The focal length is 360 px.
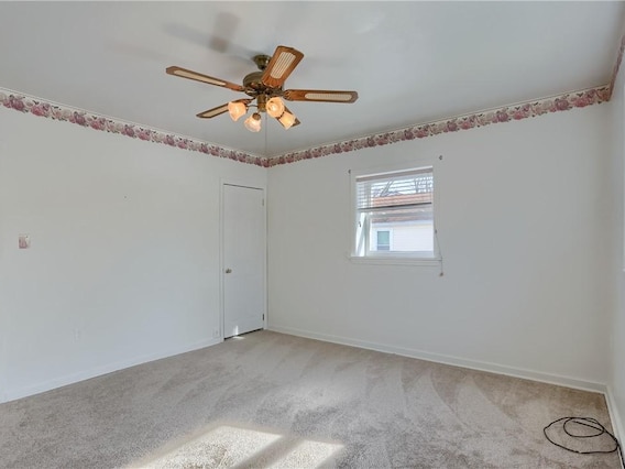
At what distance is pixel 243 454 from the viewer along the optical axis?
2106mm

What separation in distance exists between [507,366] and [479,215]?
141 cm

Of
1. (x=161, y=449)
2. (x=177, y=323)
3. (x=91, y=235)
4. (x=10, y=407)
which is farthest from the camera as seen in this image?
(x=177, y=323)

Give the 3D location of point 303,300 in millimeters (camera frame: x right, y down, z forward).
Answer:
(-126, 871, 4768)

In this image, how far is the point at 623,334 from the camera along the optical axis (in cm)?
230

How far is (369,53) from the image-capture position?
7.76 feet

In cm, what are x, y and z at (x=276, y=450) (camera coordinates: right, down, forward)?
(-22, 130, 214)

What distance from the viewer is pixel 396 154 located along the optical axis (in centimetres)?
399

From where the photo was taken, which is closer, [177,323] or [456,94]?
[456,94]

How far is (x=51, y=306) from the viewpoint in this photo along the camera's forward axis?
308 centimetres

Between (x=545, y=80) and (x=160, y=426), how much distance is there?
12.5ft

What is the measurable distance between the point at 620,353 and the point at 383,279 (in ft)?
6.86

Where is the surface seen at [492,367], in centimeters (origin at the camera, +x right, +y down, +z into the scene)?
(168, 124, 337)

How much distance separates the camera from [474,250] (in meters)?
3.48

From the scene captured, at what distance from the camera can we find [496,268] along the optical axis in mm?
3356

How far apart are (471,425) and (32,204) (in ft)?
12.5

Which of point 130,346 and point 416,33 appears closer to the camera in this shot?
point 416,33

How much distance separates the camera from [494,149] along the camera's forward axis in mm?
3379

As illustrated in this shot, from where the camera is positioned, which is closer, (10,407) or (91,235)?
(10,407)

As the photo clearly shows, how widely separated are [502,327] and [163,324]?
11.3 feet

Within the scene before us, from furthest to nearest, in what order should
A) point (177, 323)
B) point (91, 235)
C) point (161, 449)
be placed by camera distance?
point (177, 323), point (91, 235), point (161, 449)

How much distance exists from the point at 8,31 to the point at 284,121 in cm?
169

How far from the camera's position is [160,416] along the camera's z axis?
254 cm
